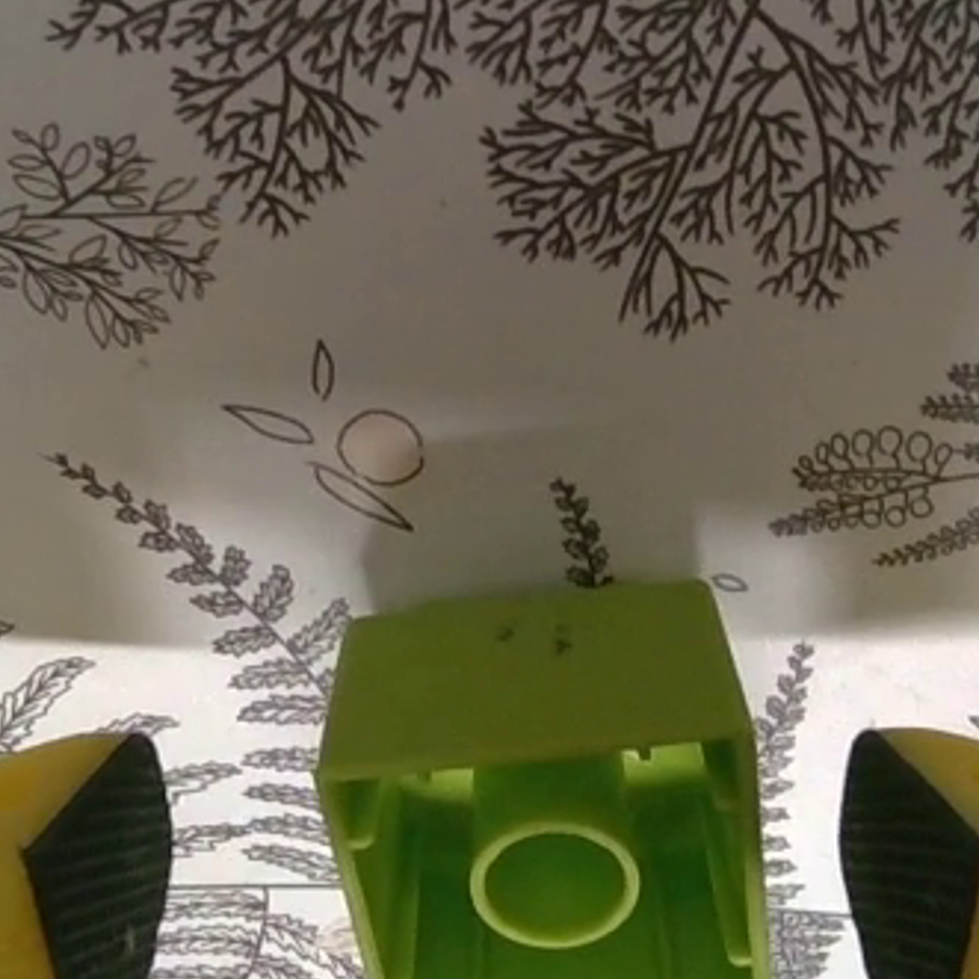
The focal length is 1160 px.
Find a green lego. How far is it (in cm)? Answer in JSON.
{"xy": [542, 820], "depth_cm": 8.6}
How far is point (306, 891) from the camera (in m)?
0.119
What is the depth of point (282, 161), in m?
0.089
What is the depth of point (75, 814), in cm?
7.7
